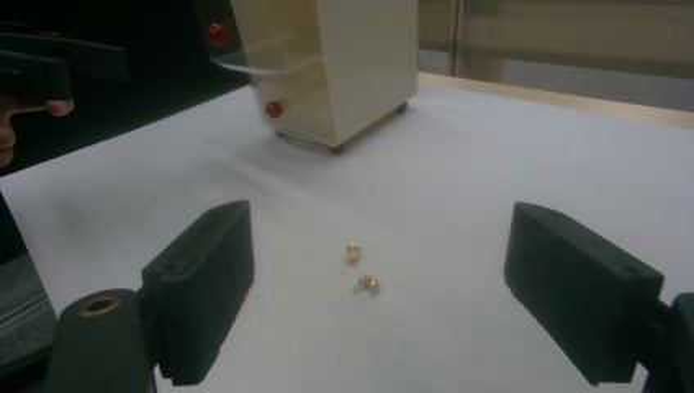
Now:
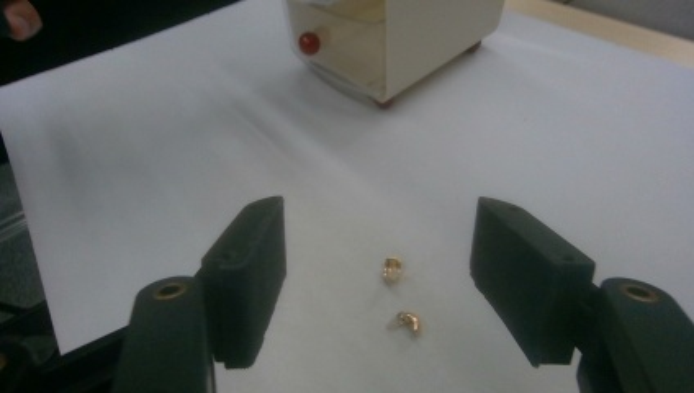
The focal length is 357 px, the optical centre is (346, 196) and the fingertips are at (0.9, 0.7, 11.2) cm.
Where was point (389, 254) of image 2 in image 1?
[348, 243]
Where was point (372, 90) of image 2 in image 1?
[325, 139]
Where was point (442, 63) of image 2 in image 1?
[378, 117]
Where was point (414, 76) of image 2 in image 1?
[357, 127]
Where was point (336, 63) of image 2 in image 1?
[296, 125]
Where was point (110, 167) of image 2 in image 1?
[109, 220]
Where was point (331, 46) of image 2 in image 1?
[291, 110]
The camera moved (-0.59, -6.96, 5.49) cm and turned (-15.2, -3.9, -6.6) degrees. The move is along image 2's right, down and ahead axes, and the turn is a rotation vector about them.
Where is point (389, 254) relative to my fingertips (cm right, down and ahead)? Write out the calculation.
In image 1: (348, 243)
Lens distortion: small
Without the rotation = (348, 243) rotated by (15.2, 3.9, 6.6) degrees = (372, 149)
Disparity in y = 149 - 254 = -105 px
Pixels from centre = 149 - 196 = -47 px
Depth = (focal length × move down - pixels from centre × move ahead) / disparity = (357 × (-6.96) - (-47) × 5.49) / (-105) = (-2484.72 - (-258.03)) / (-105) = -2226.69 / (-105) = 21.2 cm
Right of the camera = (x - centre x) × depth / focal length = (389 - 346) × 21.2 / 357 = 2.6 cm
Down from the camera = (y - centre y) × depth / focal length = (254 - 196) × 21.2 / 357 = 3.4 cm
From the fingertips = (right, down, depth) - fingertips = (2.6, 3.4, 21.2) - (0.9, 0.7, 11.2) = (1.7, 2.7, 10.0) cm
Would closing now pinch that exact spot? no
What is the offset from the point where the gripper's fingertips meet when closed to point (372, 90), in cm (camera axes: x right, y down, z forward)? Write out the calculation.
In image 1: (325, 139)
Lens distortion: small
Without the rotation = (325, 139) rotated by (15.2, 3.9, 6.6) degrees = (362, 35)
Disparity in y = 35 - 90 = -55 px
Pixels from centre = 35 - 196 = -161 px
Depth = (focal length × move down - pixels from centre × move ahead) / disparity = (357 × (-6.96) - (-161) × 5.49) / (-55) = (-2484.72 - (-883.89)) / (-55) = -1600.83 / (-55) = 29.1 cm
Right of the camera = (x - centre x) × depth / focal length = (372 - 346) × 29.1 / 357 = 2.1 cm
Down from the camera = (y - centre y) × depth / focal length = (90 - 196) × 29.1 / 357 = -8.6 cm
From the fingertips = (right, down, depth) - fingertips = (2.1, -8.6, 29.1) - (0.9, 0.7, 11.2) = (1.2, -9.3, 17.9) cm
Would closing now pinch that exact spot? no
